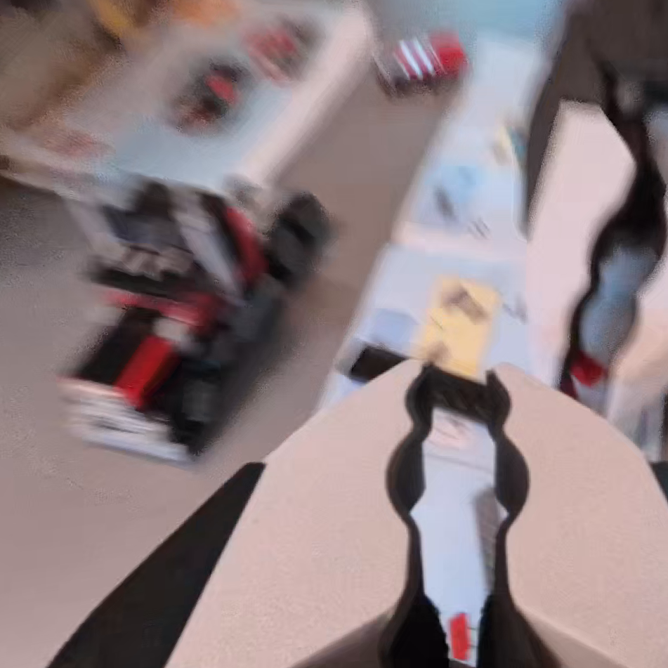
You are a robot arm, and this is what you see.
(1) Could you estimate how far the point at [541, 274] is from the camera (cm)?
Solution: 17.9 cm
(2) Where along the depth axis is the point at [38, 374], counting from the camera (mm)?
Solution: 255 mm
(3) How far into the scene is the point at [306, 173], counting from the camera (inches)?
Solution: 12.4 in
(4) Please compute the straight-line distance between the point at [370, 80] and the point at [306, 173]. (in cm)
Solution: 9.3 cm
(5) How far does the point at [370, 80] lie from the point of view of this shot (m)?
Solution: 0.366 m
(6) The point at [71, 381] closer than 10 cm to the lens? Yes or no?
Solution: No
